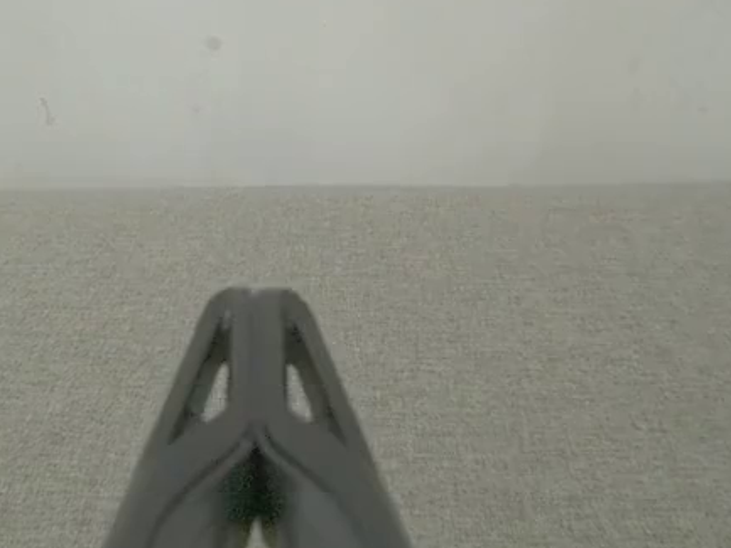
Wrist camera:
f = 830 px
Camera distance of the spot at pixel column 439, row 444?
roughly 28.8 cm
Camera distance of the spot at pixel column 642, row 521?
roughly 26.7 cm
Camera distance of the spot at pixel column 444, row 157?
roughly 60.3 cm
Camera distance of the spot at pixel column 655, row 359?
roughly 33.3 cm
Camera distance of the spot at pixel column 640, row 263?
roughly 39.3 cm
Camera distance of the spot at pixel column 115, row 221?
roughly 41.3 cm
